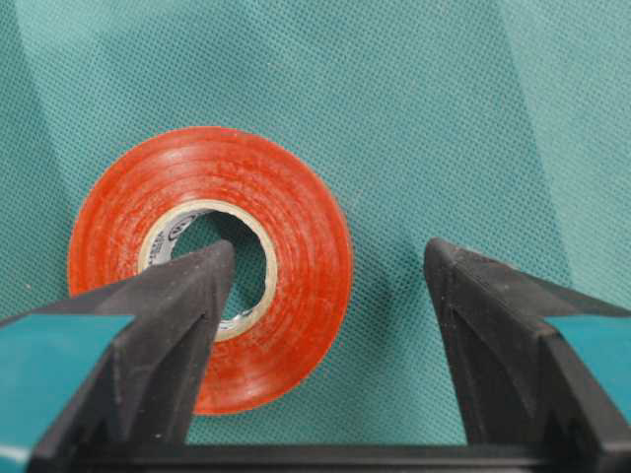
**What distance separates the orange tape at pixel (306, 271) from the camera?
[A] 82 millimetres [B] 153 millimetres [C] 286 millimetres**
B

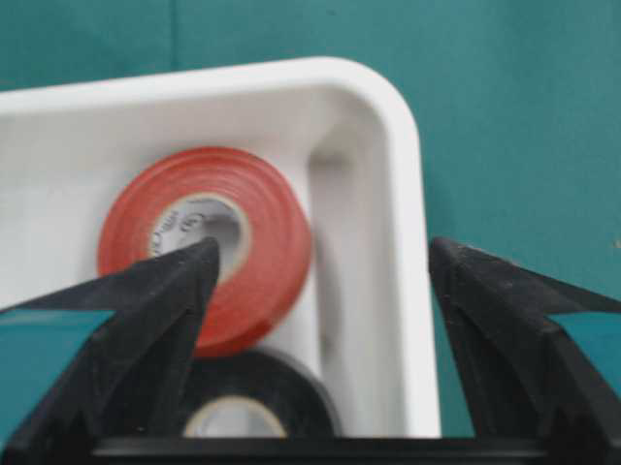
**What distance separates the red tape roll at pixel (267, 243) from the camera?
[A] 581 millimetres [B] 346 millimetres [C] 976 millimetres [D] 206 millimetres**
D

